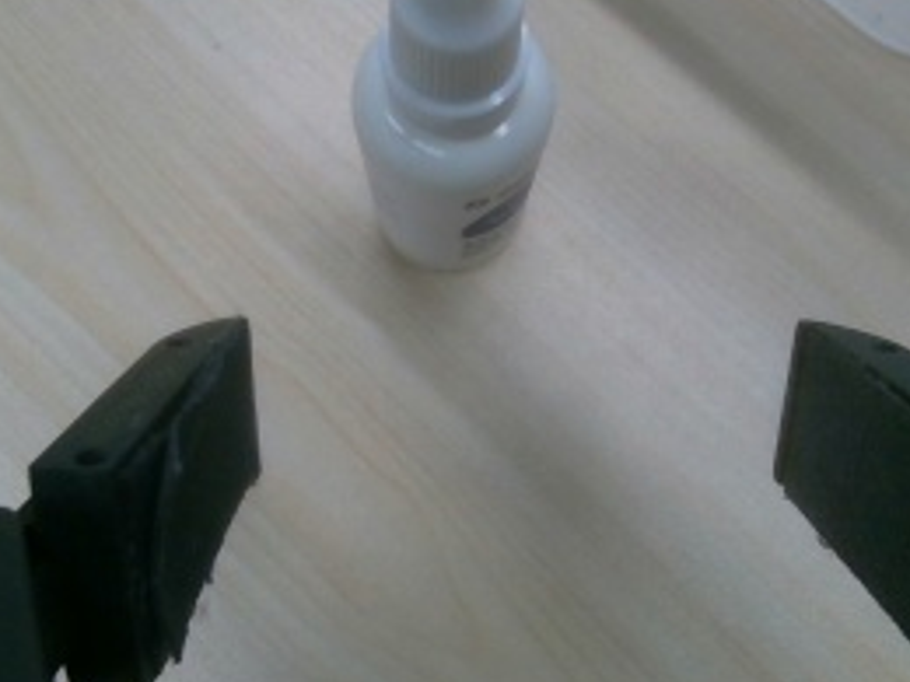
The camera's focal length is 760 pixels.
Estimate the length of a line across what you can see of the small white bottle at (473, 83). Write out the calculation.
True size ≈ 2.9 cm
Edge pixels: (355, 111), (546, 66)
Size in pixels = sqrt((546 - 355)^2 + (111 - 66)^2) = 196 px
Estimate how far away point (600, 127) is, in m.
0.17
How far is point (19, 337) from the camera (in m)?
0.16
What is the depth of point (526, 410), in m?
0.15
